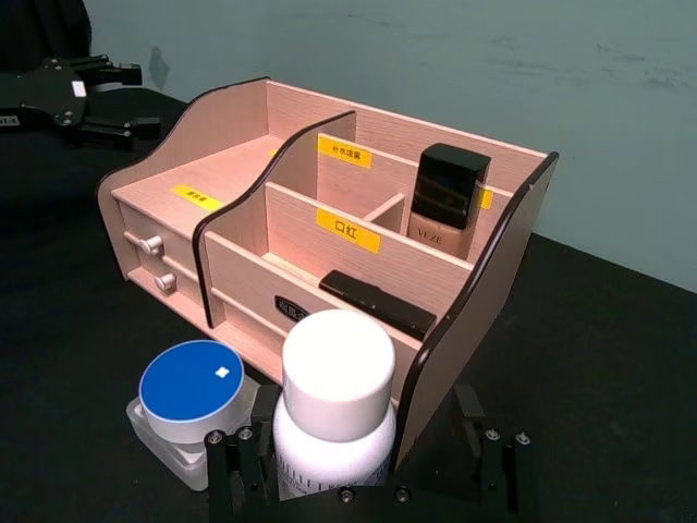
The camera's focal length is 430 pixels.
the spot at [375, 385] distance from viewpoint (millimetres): 123
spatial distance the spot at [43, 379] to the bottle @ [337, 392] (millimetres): 264
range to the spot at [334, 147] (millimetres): 328
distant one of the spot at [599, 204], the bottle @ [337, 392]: spot at [599, 204]
